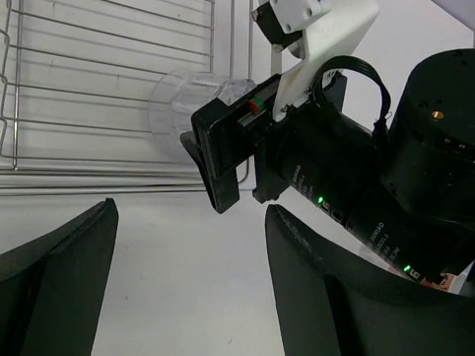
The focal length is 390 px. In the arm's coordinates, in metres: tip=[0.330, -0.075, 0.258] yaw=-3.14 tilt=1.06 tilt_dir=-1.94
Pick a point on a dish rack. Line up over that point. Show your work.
Dish rack: pixel (39, 34)
Going straight down, the gripper lands at: (54, 197)
Offset right in the picture: about -0.021 m
Offset up in the picture: about 0.149 m
Picture right, in the arm's axes = (cos(yaw), sin(yaw)) = (cos(-3.14), sin(-3.14)) = (-1.000, -0.002)
Picture up, in the arm's axes = (-sin(yaw), cos(yaw)) = (0.002, -1.000)
Move = offset right * picture right + offset up * picture up = -0.021 * (-1.000, -0.002) + 0.149 * (0.002, -1.000) = (0.021, -0.149) m
Target = tip + move = (0.330, -0.075) + (0.021, -0.149) = (0.351, -0.224) m
Length of the move = sqrt(0.021^2 + (-0.149)^2) = 0.150 m
Lined up before the move (within 0.02 m)? 0.150 >= 0.02, so no
